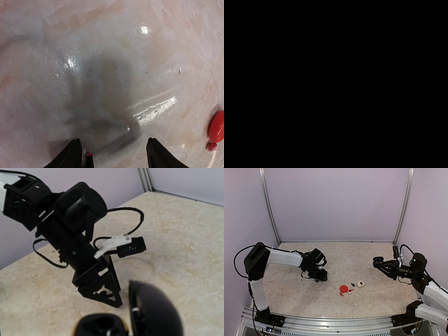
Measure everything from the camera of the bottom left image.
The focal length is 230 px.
Prompt: The spot at x=215, y=275 from the spot at x=47, y=297, distance?
(A) 39.3 cm (B) 20.8 cm (C) 11.0 cm (D) 74.1 cm
Response: A

Prompt: Which of the spot at x=106, y=177 and the spot at x=58, y=301 is the camera farther from?
(A) the spot at x=58, y=301 (B) the spot at x=106, y=177
Response: B

Prompt: Please determine whether the spot at x=111, y=313 is closer to the camera than the spot at x=47, y=297.
(A) No (B) Yes
Response: B

Prompt: depth from camera for the spot at x=211, y=313
(A) 129.0 cm (B) 69.8 cm (C) 37.8 cm (D) 238.5 cm
Response: C

Prompt: Which of the spot at x=114, y=200 and the spot at x=215, y=275 is the camera farther from?
(A) the spot at x=215, y=275 (B) the spot at x=114, y=200
Response: B

